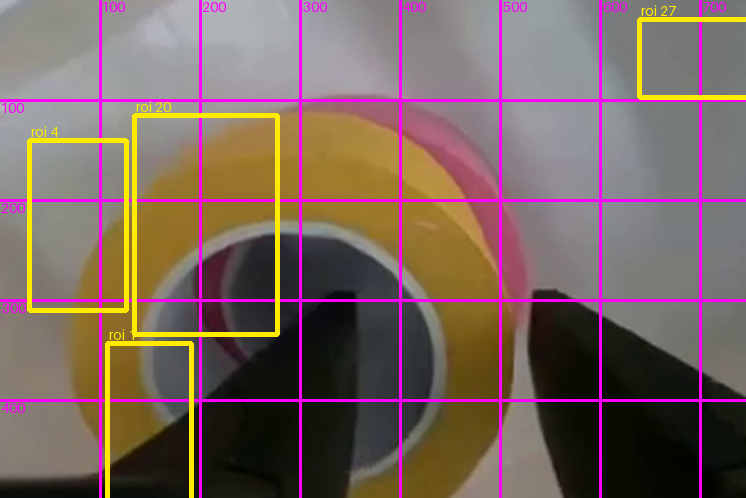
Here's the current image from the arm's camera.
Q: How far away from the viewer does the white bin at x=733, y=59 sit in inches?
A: 5.3in
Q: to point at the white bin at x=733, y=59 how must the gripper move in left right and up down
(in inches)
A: right 2.2in, then up 1.3in
